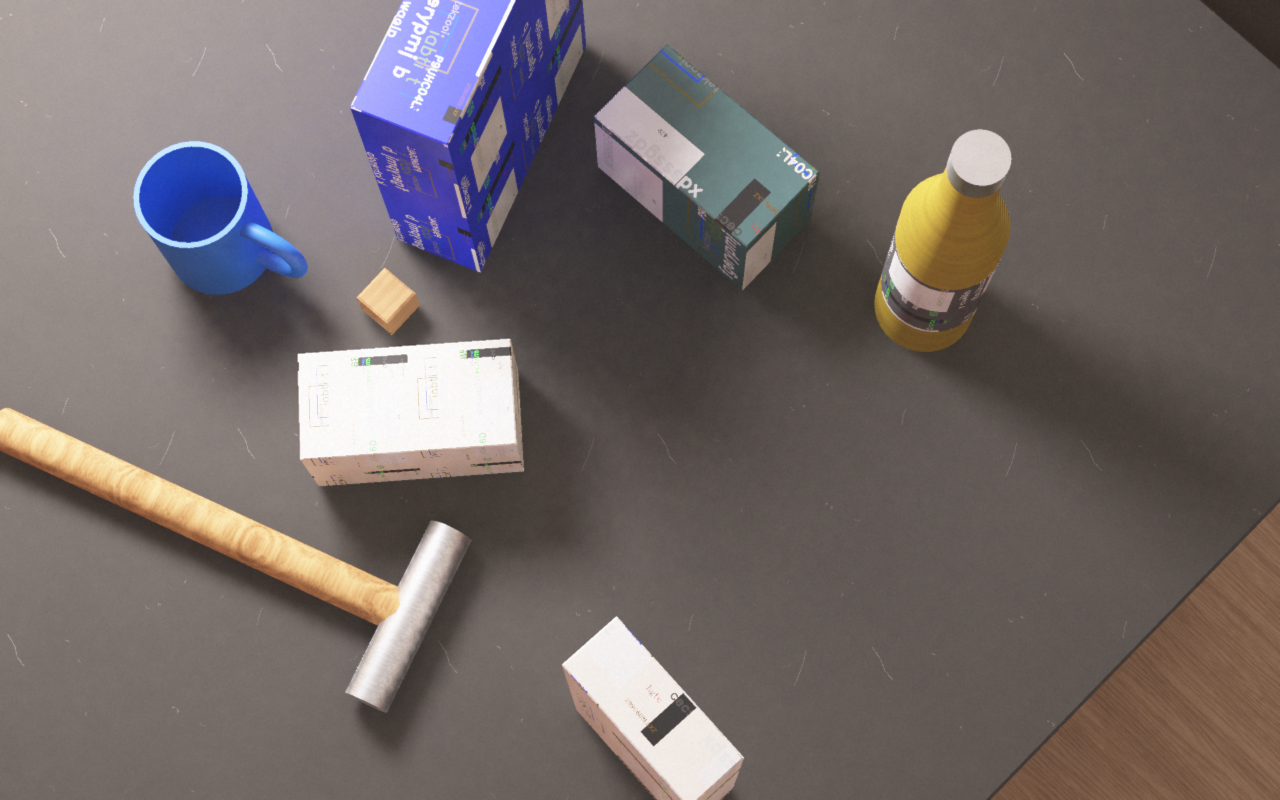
Q1. checking depth order, the hammer @ 265,549 or the point at 1213,625 nearer the camera?
a. the point at 1213,625
b. the hammer @ 265,549
A1. b.

Q2. quick q: the box @ 463,113 under 200 cm from the cam?
a. Yes
b. No
A2. a.

Q3. How far does the camera sit from the point at 694,223?
a. 37.9 cm
b. 67.5 cm
c. 120.2 cm
A3. c.

Q4. Which of the point at 615,744 and the point at 1275,778 is the camera farther from?
a. the point at 1275,778
b. the point at 615,744
A4. a.

Q5. Find the depth of the point at 1020,671.
a. 186.6 cm
b. 73.5 cm
c. 117.2 cm
A5. c.

Q6. depth of the point at 496,45
a. 52.8 cm
b. 106.8 cm
A6. b.

Q7. how far apart the hammer @ 265,549 and the box @ 463,113
a. 28.9 cm
b. 14.4 cm
A7. a.

Q8. So is the point at 556,67 further from the camera than 270 cm, would you say?
a. Yes
b. No
A8. b.

